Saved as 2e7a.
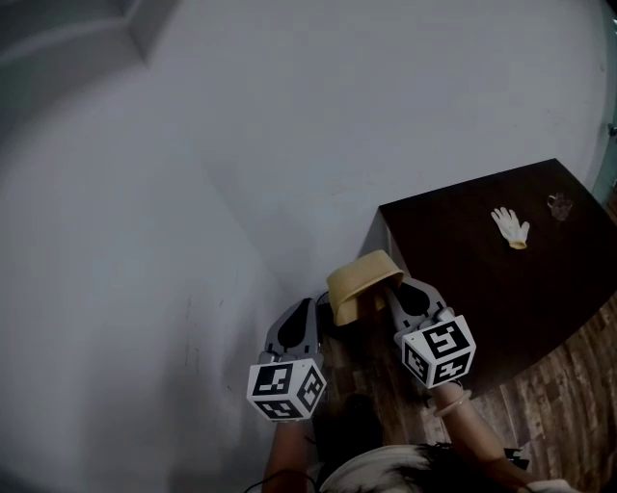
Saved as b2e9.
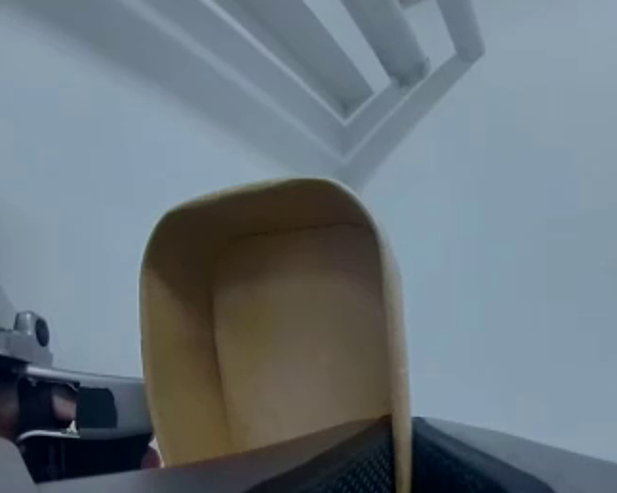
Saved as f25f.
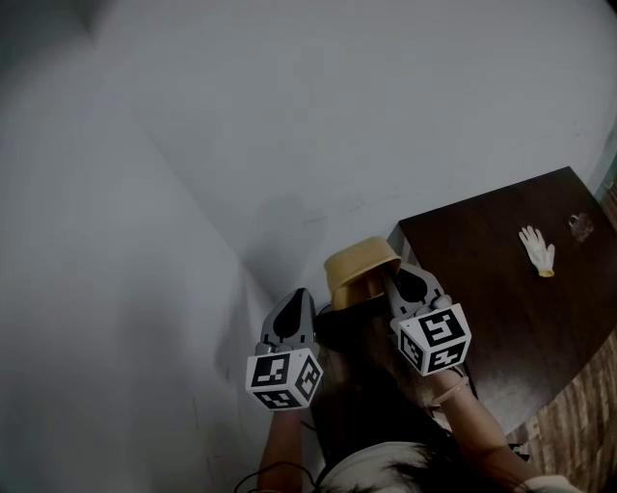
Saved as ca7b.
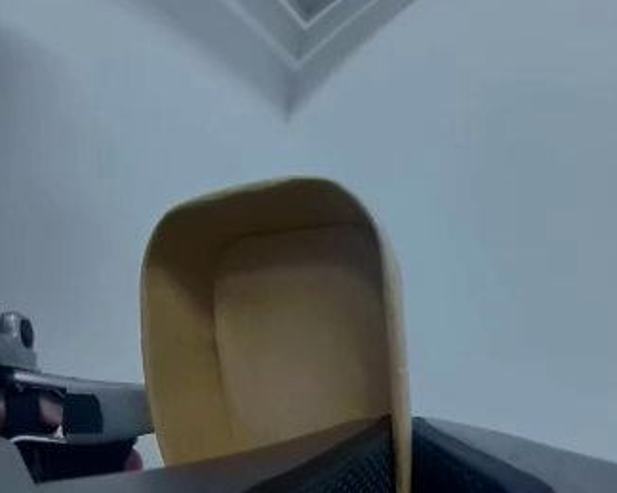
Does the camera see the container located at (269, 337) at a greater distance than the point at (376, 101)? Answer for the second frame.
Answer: no
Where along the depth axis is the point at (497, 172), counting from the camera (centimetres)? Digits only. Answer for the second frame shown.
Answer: 67.0
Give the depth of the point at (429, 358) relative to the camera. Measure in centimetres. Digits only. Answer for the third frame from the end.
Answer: 64.9
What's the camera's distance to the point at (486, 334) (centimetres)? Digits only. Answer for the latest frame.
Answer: 34.7
